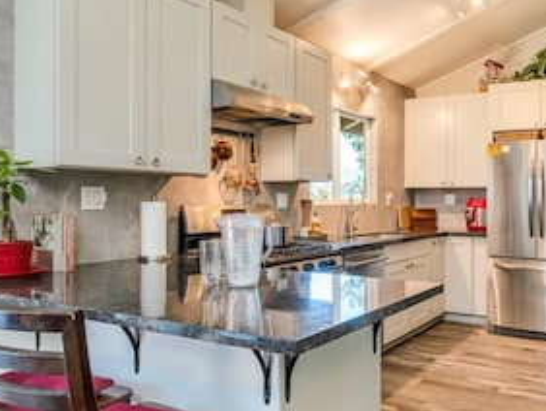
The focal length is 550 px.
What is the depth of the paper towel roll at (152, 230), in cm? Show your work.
Edges: (154, 200), (153, 260)
Physical span ~ 29.4 cm
Span in the image = sqrt((154 - 153)**2 + (260 - 200)**2) = 60 px
Depth = focal length * physical span / span in the image = 550 * 29.4 / 60 = 269.5 cm
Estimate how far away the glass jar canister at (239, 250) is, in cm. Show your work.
Edges: (242, 213), (242, 288)
Physical span ~ 24.9 cm
Span in the image = 288 - 213 = 75 px
Depth = focal length * physical span / span in the image = 550 * 24.9 / 75 = 182.6 cm
